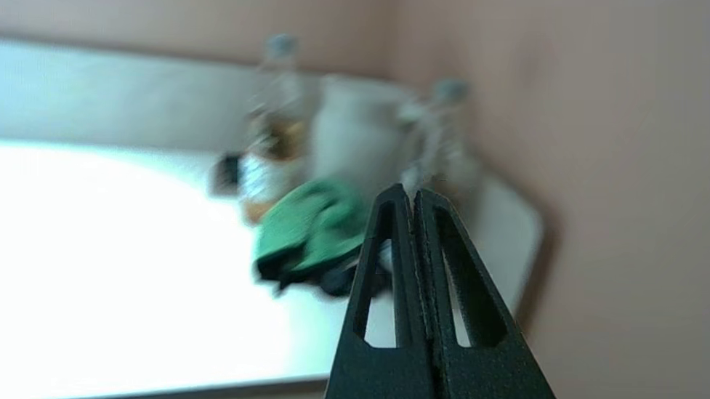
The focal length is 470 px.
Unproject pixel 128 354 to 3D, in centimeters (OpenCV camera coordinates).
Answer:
(-18.6, 12.8, 38.9)

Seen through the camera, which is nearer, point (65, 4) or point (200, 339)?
point (200, 339)

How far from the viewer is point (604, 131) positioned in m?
0.34

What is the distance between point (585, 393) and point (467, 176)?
0.729 ft

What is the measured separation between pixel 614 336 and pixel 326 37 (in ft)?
2.07

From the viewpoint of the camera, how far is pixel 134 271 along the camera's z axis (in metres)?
0.49

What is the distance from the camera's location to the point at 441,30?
61.1 centimetres

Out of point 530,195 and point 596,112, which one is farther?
point 530,195

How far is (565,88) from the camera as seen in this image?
383 mm

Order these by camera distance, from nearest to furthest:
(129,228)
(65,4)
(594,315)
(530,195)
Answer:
(594,315), (530,195), (129,228), (65,4)

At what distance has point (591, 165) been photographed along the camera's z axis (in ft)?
1.16

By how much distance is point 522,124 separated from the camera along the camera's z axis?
1.434 ft

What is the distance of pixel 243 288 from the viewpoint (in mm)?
490

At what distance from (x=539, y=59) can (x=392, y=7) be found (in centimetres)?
42.8

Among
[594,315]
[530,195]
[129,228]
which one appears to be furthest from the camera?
[129,228]

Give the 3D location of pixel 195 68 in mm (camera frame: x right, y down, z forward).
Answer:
(-248, -203, 753)

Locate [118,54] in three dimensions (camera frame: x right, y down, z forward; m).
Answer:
(-0.354, -0.218, 0.729)

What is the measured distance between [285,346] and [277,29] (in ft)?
1.76

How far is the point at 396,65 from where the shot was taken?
0.78 m

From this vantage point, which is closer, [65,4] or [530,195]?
[530,195]

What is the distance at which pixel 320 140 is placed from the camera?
22.73 inches

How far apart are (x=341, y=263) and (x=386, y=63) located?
0.45 m

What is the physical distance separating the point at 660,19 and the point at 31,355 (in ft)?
1.70
